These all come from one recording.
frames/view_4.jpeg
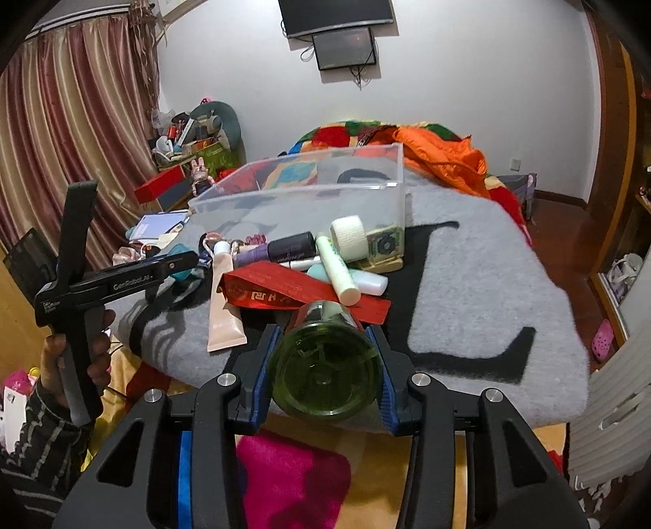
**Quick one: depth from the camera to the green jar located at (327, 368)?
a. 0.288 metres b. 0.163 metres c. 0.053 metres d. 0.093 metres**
d

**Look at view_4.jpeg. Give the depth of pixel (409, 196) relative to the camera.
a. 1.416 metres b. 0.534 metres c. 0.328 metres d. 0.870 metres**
c

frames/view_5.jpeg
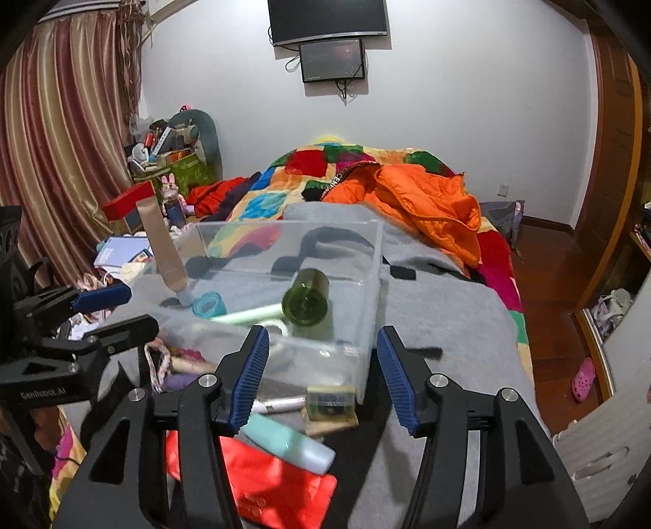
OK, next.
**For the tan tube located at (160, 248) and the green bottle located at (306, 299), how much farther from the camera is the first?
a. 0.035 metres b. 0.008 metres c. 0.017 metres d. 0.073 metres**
a

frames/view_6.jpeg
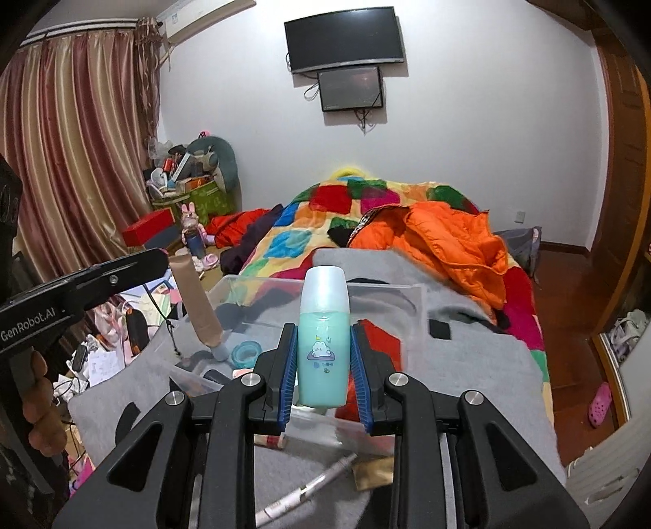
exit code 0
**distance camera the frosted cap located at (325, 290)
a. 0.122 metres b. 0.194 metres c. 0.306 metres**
a

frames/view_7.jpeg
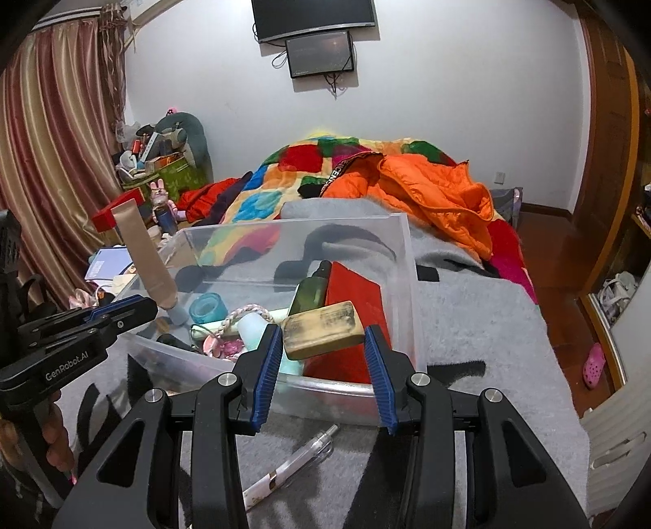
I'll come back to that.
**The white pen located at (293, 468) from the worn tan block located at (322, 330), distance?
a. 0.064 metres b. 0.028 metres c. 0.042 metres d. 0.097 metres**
d

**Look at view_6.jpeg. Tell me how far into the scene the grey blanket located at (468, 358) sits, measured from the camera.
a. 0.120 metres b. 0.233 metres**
b

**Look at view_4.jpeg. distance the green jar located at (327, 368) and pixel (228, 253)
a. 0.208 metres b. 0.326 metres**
a

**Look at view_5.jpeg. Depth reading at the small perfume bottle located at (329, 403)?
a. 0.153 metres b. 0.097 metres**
a

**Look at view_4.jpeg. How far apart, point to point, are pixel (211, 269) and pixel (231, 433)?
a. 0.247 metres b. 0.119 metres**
a

